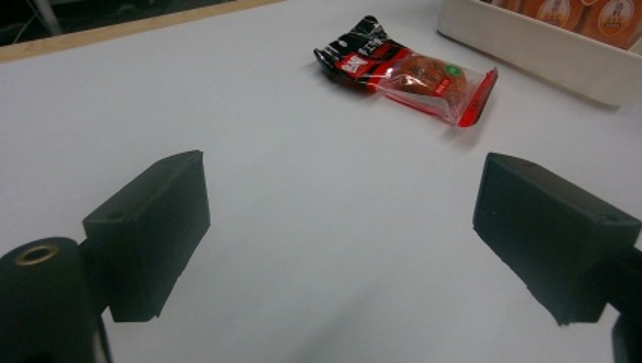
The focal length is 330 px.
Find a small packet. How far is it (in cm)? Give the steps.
Position in the image: (364, 59)
Edge pixels: (336, 40), (485, 103)
Size in pixels = √((485 - 336)² + (103 - 40)²) = 162 px
True size ≈ 15.1 cm
Distance = focal length · true size / size in pixels = 330 · 15.1 / 162 = 30.8 cm
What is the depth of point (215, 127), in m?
0.241
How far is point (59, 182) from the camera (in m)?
0.192
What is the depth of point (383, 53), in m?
0.326
